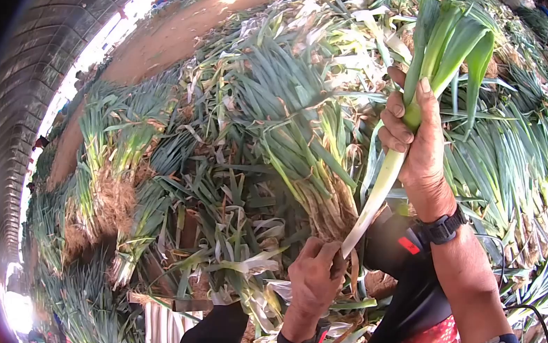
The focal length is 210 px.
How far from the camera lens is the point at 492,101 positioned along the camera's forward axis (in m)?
0.596

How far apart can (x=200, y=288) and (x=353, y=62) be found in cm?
123.2

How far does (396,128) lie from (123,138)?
4.731ft

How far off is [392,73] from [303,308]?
0.354 m

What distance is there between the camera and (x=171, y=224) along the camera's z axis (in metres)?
1.024

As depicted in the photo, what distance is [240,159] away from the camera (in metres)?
0.994

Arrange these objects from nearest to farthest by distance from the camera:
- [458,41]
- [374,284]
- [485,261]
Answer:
[458,41] < [485,261] < [374,284]

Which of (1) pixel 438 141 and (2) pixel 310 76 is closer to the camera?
(1) pixel 438 141

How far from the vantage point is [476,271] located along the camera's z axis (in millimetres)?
163

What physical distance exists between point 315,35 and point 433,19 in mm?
777

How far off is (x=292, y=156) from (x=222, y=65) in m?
0.808

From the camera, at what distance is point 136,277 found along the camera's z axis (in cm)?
94.0

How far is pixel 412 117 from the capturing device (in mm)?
200

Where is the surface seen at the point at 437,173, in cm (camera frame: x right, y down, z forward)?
(18.9, -0.1, 19.5)

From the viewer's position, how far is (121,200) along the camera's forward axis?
987 millimetres

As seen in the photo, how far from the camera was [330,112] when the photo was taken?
81.0 centimetres

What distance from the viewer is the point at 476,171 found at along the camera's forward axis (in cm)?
54.3

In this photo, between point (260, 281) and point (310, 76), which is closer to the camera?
point (260, 281)

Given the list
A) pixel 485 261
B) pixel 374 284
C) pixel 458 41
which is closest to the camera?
pixel 458 41

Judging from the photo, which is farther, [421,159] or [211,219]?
[211,219]

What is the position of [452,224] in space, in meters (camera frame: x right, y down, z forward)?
(0.216, 0.062, 0.187)

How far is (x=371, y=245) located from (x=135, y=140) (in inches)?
54.67

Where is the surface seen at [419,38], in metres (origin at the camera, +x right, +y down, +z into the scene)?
(0.173, -0.173, 0.182)
